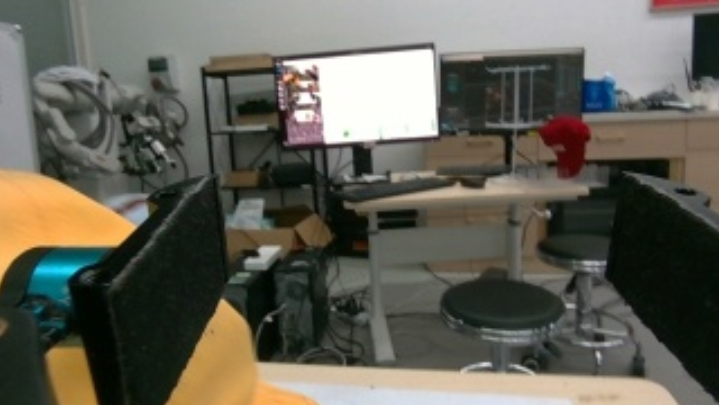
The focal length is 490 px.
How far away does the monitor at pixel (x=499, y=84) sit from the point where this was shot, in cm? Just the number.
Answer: 186.6
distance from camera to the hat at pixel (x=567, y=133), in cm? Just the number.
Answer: 158.0
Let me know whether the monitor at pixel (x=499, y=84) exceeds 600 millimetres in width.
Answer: no
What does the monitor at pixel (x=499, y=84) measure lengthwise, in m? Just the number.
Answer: 0.528
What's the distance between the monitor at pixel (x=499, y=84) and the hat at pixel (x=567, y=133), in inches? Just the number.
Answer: 15.2
